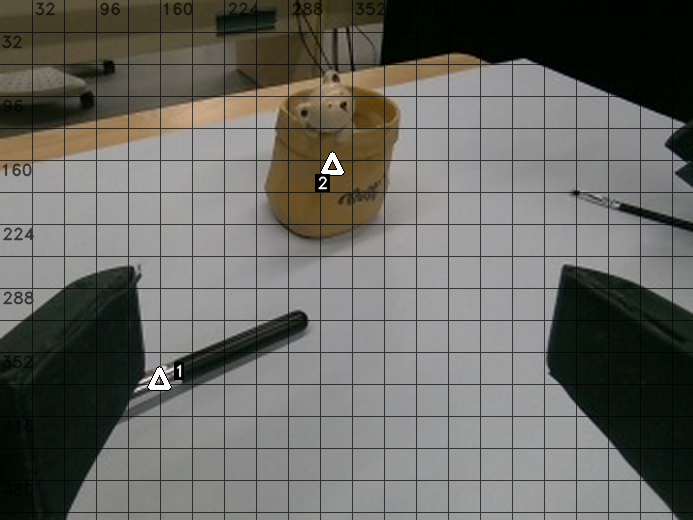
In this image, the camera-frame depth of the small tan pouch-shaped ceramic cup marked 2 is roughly 28.1 centimeters.
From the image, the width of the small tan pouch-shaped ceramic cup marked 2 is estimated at 7.5 centimeters.
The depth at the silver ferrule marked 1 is 21.8 centimeters.
